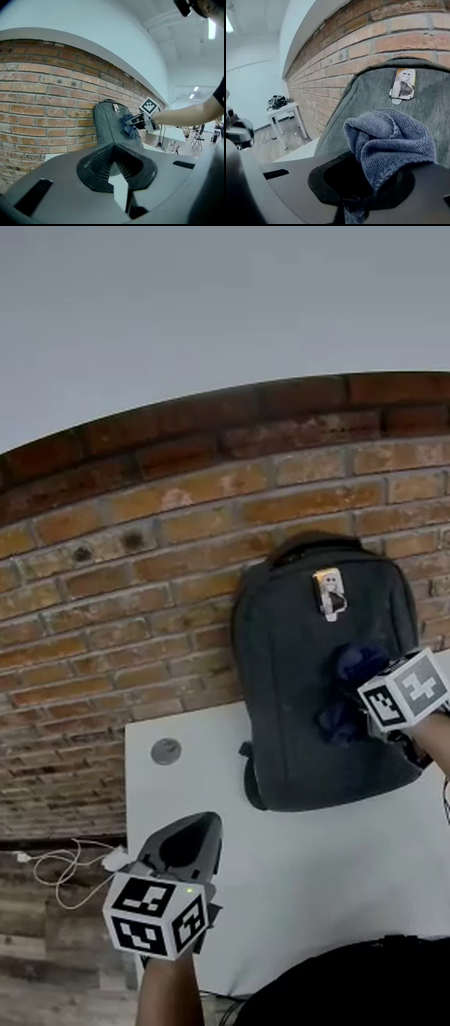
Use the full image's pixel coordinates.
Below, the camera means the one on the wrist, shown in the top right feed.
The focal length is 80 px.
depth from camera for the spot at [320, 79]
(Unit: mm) About 547 millimeters
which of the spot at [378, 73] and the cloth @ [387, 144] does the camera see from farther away The spot at [378, 73]
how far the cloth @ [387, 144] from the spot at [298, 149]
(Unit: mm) About 530 millimeters
